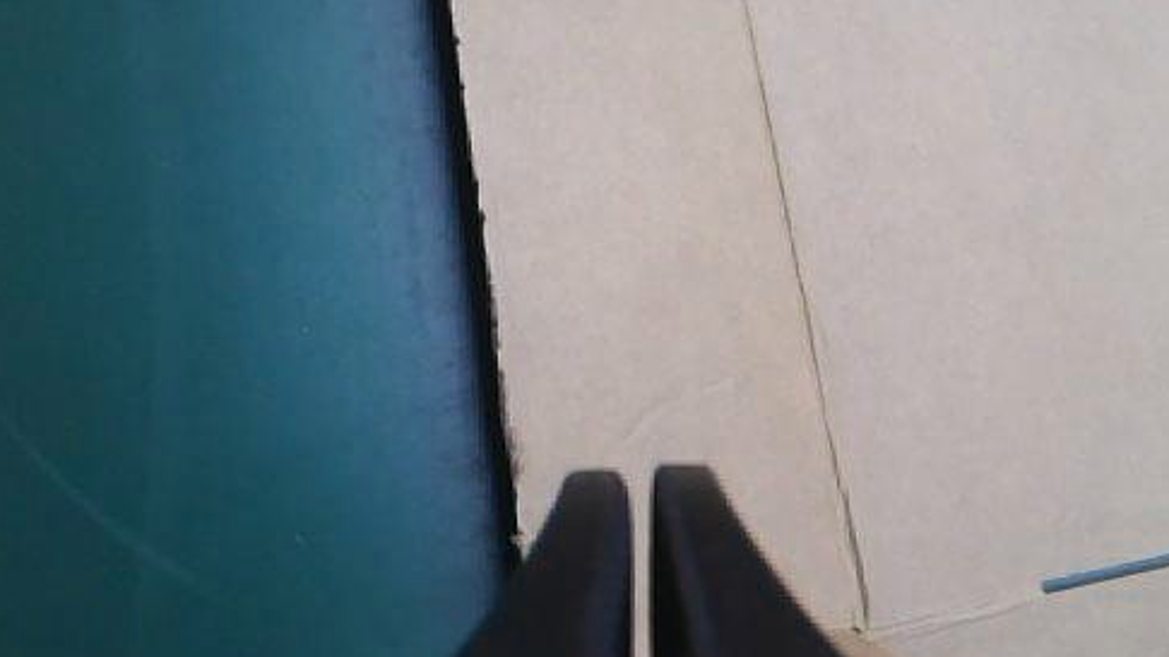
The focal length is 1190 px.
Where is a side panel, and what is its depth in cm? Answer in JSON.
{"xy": [619, 157], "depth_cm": 35.1}
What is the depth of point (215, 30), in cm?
33.2
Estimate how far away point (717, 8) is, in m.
0.371
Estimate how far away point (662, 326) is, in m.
0.342
